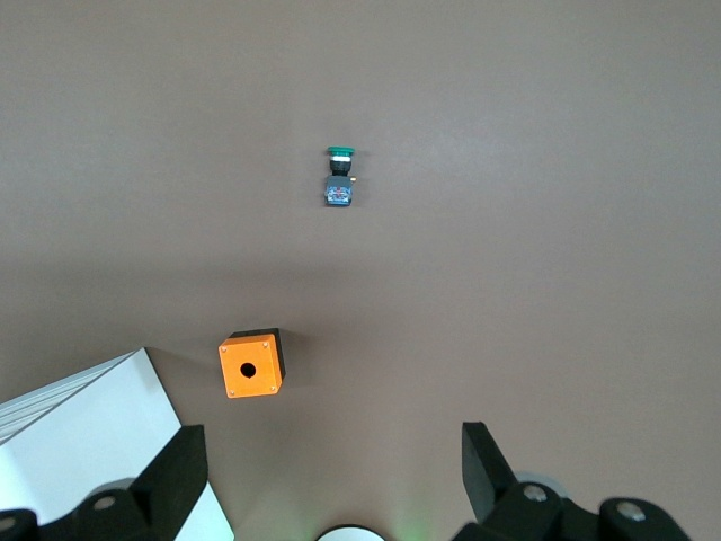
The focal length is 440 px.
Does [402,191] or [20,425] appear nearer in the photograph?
[20,425]

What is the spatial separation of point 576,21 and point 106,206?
2.299 feet

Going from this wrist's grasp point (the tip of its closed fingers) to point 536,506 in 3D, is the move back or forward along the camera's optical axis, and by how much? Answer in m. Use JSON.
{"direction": "back", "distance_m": 0.065}

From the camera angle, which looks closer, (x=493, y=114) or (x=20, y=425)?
(x=20, y=425)

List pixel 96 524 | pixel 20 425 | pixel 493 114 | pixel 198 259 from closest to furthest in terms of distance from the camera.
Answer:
1. pixel 96 524
2. pixel 20 425
3. pixel 493 114
4. pixel 198 259

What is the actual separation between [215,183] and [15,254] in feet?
1.080

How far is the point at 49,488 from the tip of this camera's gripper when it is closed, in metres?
0.415

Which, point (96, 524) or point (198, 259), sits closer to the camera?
point (96, 524)

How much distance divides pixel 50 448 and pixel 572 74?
758 mm

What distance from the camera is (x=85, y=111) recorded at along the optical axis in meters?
0.611

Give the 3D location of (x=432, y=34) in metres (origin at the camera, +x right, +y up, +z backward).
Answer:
(0.092, 0.318, -0.579)

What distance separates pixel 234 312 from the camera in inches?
25.78

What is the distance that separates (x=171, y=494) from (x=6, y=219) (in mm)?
718

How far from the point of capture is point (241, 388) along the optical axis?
60.7cm

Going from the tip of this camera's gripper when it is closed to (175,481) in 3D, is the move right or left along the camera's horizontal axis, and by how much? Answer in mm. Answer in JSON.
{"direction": "left", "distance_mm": 43}

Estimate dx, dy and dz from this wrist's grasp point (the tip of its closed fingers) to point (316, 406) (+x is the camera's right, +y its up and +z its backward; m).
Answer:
(-0.063, -0.149, -0.513)

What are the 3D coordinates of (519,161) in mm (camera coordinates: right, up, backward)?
(218, 154, -604)

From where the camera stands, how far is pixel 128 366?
0.607 m

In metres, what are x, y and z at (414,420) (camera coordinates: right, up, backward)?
(0.079, -0.231, -0.676)

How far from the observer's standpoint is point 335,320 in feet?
2.139

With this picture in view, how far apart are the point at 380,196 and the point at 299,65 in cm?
20.9

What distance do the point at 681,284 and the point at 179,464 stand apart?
2.351 feet

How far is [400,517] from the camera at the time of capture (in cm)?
70.7

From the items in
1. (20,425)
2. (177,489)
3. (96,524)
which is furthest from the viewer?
(20,425)

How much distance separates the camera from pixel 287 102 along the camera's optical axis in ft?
1.971

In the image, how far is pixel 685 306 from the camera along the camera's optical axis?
630 mm

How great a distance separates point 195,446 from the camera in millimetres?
140
